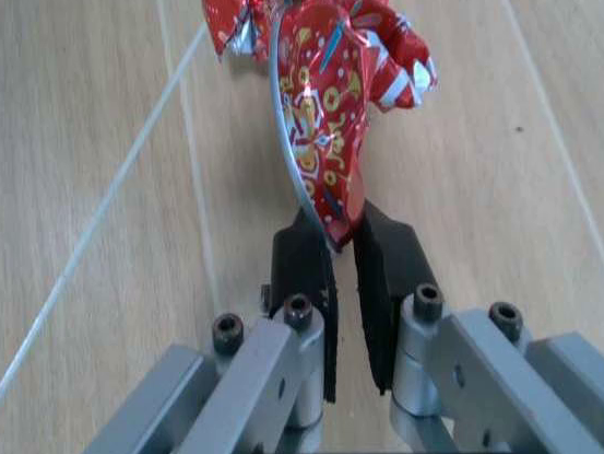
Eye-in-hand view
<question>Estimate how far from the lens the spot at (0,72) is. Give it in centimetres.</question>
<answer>15.9 cm.</answer>
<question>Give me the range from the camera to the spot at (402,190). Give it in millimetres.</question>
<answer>151 mm.</answer>
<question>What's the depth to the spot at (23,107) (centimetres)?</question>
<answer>15.6 cm.</answer>
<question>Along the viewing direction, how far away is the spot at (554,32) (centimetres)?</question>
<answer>16.5 cm.</answer>
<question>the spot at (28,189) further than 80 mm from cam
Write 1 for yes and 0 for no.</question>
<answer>1</answer>
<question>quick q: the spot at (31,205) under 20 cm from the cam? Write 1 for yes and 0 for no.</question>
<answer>1</answer>
